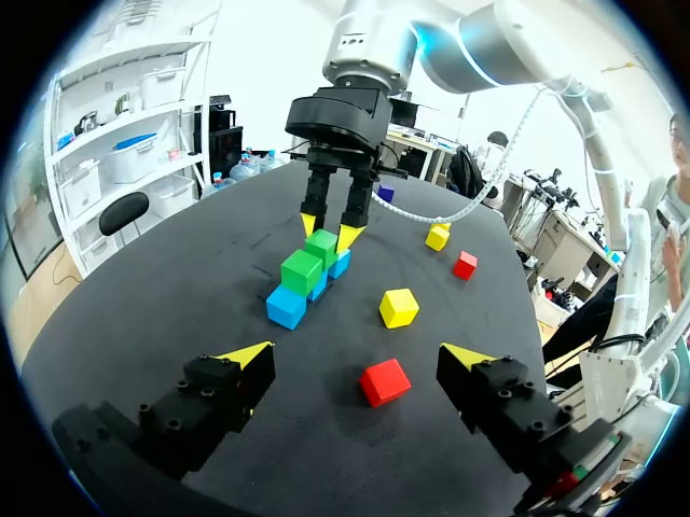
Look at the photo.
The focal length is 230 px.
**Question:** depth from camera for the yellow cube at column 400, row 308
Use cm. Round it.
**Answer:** About 23 cm.

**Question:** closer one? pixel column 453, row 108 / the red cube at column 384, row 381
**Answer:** The red cube at column 384, row 381.

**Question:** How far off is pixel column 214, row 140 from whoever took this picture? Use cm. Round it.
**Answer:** About 127 cm.

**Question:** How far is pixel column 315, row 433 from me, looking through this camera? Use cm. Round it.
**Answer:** About 14 cm.

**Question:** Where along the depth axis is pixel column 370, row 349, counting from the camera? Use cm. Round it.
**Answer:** About 22 cm.

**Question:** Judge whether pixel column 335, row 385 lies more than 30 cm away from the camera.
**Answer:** No.

